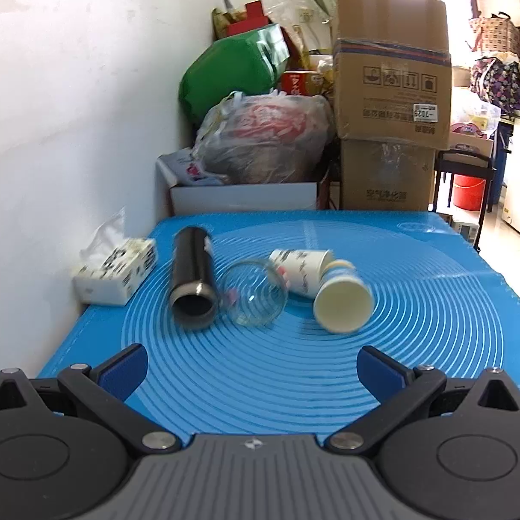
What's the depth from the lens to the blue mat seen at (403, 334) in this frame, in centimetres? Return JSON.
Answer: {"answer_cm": 35.8}
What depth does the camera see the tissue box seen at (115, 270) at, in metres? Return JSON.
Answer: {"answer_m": 0.436}
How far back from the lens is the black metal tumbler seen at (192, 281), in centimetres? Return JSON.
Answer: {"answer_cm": 38.5}
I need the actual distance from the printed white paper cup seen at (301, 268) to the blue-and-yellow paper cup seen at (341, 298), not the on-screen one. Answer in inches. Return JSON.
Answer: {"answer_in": 3.0}
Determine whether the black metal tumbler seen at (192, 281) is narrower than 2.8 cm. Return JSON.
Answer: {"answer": false}
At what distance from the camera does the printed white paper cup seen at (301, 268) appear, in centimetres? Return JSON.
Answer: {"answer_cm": 41.1}
